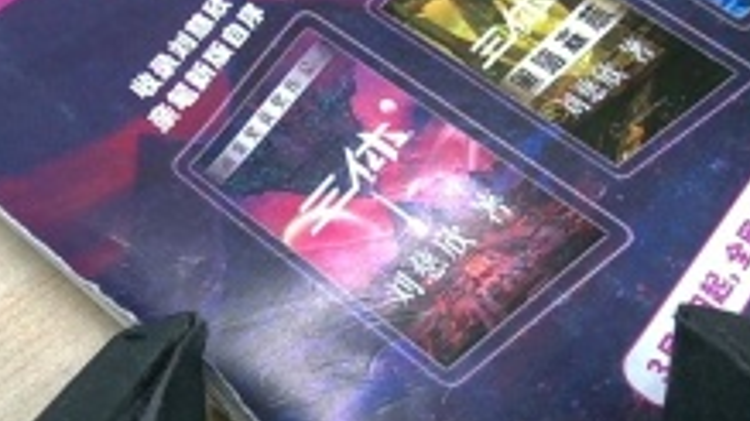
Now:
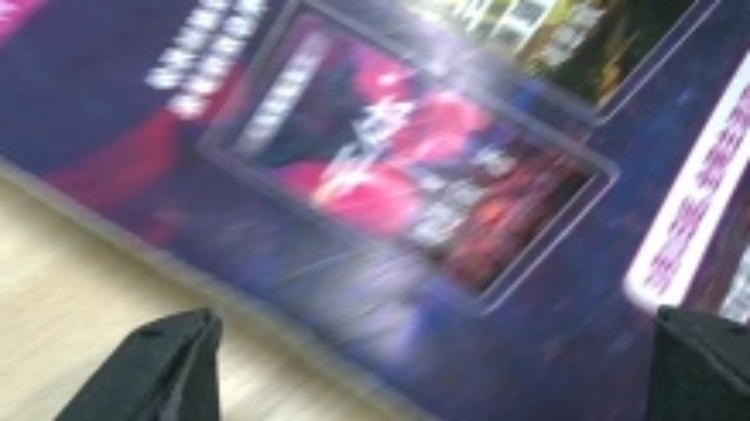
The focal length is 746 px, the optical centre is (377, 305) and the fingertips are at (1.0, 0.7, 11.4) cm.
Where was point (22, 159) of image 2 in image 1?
out of view
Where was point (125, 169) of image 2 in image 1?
[81, 182]
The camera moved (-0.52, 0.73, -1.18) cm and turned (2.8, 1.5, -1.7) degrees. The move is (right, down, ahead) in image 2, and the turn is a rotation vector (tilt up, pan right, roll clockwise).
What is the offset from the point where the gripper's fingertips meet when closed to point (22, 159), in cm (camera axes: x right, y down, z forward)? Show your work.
In image 1: out of view, so can't triangulate
Depth by eye ~ 12.9 cm
Right of the camera = (x - centre x) * depth / focal length = (22 - 377) * 12.9 / 746 = -6.1 cm
Down from the camera = (y - centre y) * depth / focal length = (159 - 305) * 12.9 / 746 = -2.5 cm
From the fingertips = (right, down, depth) - fingertips = (-6.1, -2.5, 12.9) - (1.0, 0.7, 11.4) = (-7.1, -3.2, 1.5) cm
Would closing now pinch that exact spot? no
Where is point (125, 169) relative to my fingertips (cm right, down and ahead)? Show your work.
In image 1: (81, 182)
Lens distortion: small
Corrected for the turn = (81, 182) rotated by (-2.8, -1.5, 1.7) degrees = (64, 209)
Shift in x = 64 - 125 = -61 px
Pixels from centre = 64 - 377 = -313 px
Depth = (focal length * move right - pixels from centre * move ahead) / shift = (746 * (-0.52) - (-313) * (-1.18)) / (-61) = (-387.92 - 369.34) / (-61) = -757.26 / (-61) = 12.4 cm
Right of the camera = (x - centre x) * depth / focal length = (125 - 377) * 12.4 / 746 = -4.2 cm
Down from the camera = (y - centre y) * depth / focal length = (169 - 305) * 12.4 / 746 = -2.3 cm
From the fingertips = (right, down, depth) - fingertips = (-4.2, -2.3, 12.4) - (1.0, 0.7, 11.4) = (-5.2, -3.0, 1.0) cm
Would closing now pinch that exact spot? no
